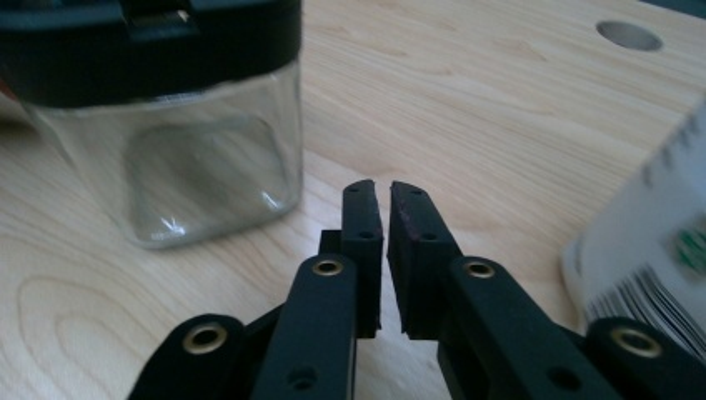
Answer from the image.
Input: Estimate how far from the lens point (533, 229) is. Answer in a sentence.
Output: From the viewpoint of this photo, point (533, 229) is 15.6 centimetres away.
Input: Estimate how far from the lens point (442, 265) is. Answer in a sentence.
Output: From the viewpoint of this photo, point (442, 265) is 7.6 centimetres away.
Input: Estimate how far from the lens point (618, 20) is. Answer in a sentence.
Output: From the viewpoint of this photo, point (618, 20) is 30.1 centimetres away.
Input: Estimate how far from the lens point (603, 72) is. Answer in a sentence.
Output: From the viewpoint of this photo, point (603, 72) is 24.5 centimetres away.
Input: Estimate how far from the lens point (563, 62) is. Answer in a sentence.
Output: From the viewpoint of this photo, point (563, 62) is 25.0 centimetres away.
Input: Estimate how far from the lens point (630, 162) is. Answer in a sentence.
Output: From the viewpoint of this photo, point (630, 162) is 18.8 centimetres away.
